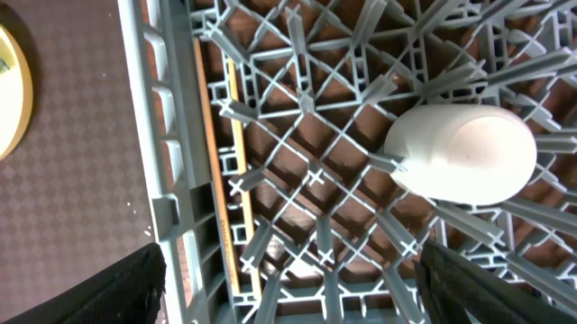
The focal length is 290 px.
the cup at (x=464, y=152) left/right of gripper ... right
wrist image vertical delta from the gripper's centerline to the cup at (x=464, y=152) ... 0.7 cm up
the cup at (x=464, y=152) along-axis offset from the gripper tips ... 8.1 cm
